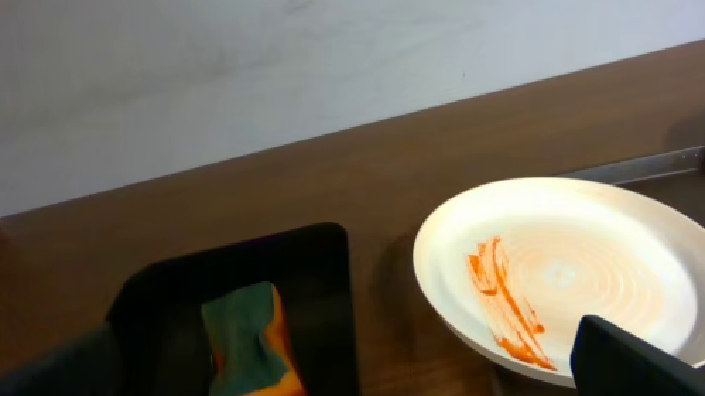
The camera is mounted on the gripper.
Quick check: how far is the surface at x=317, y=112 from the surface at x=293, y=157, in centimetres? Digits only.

7.1

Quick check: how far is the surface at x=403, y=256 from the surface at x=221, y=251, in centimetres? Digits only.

14.9

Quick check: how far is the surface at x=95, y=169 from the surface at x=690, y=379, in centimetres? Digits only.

69.6

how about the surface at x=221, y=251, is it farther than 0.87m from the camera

no

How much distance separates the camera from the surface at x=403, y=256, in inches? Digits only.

14.9

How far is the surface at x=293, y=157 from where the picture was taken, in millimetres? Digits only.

585

